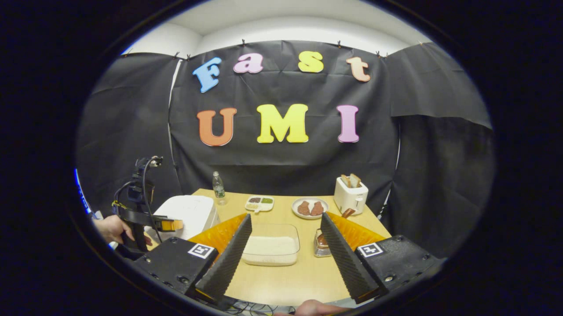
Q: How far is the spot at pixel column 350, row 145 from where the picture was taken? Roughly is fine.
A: about 98 centimetres
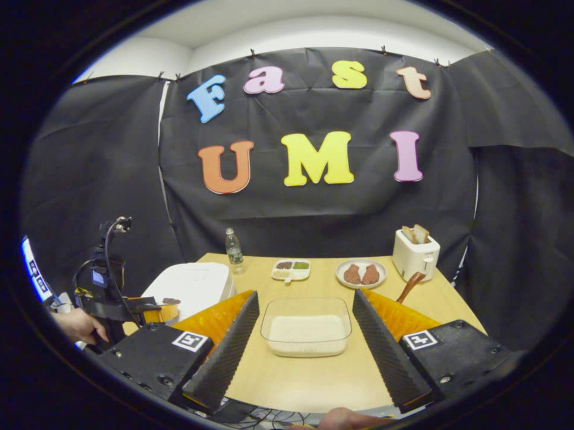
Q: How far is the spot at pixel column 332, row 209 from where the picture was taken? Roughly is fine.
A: about 99 centimetres
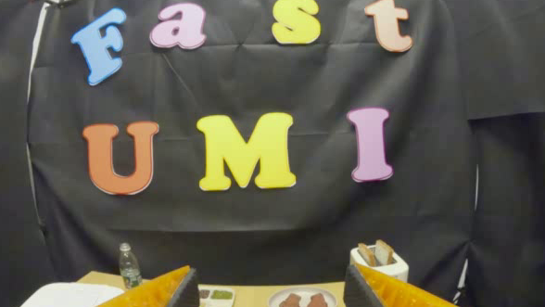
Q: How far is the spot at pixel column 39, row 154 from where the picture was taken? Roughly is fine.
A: about 96 centimetres
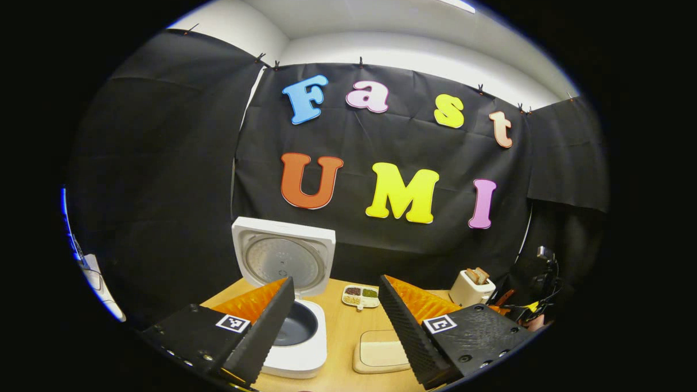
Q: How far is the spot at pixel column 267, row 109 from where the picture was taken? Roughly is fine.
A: about 85 centimetres
